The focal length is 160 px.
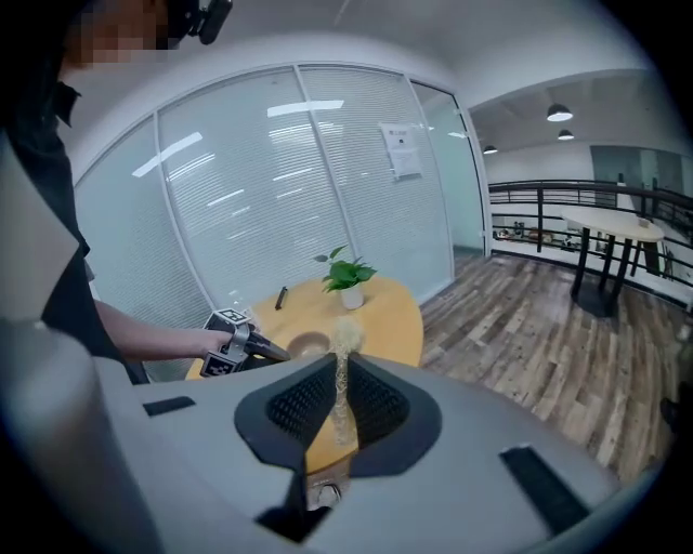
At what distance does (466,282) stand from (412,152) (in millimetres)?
1537

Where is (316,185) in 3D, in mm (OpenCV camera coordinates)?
(-212, -618, 1038)

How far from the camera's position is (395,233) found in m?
1.35

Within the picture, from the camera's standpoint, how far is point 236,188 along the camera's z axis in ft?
2.81

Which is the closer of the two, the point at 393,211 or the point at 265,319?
the point at 265,319

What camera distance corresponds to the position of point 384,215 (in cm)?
127.7

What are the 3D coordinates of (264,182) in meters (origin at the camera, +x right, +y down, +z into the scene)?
(-0.537, -0.601, 0.913)

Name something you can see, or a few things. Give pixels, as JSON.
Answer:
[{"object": "bowl", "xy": [309, 347]}]

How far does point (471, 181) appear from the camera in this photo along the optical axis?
1681 mm

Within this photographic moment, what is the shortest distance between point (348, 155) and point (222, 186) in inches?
35.33

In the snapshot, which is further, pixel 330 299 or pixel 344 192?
pixel 344 192

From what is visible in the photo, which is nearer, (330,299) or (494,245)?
(330,299)

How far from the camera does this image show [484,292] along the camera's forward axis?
1.42 metres

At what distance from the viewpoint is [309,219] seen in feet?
3.53

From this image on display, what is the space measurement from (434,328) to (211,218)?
74.44 inches

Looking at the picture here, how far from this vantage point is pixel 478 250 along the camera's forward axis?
2.10 meters

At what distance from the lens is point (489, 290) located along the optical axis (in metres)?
1.42

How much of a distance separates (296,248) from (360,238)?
1.586ft
